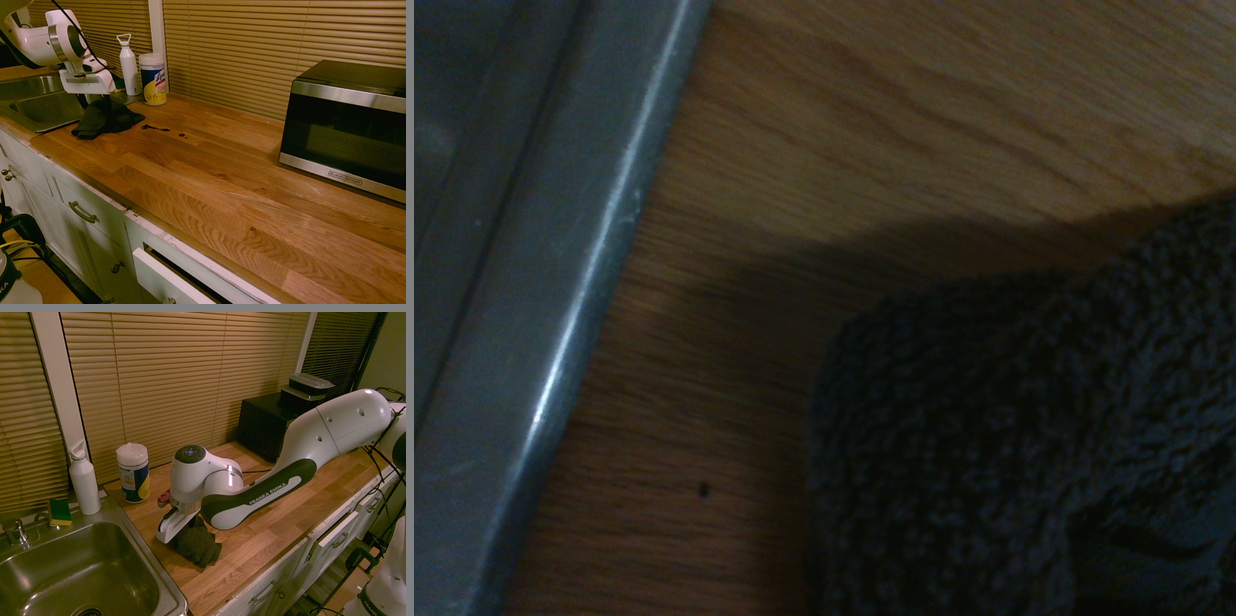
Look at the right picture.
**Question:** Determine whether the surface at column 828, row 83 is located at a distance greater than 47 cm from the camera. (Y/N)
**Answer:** N

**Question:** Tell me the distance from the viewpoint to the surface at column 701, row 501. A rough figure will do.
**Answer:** 17 cm

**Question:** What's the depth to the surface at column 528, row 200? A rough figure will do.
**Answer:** 17 cm

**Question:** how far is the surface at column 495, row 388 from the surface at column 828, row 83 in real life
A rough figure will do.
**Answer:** 10 cm

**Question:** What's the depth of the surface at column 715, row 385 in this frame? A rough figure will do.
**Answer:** 18 cm

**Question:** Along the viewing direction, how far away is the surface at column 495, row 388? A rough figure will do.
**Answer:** 16 cm

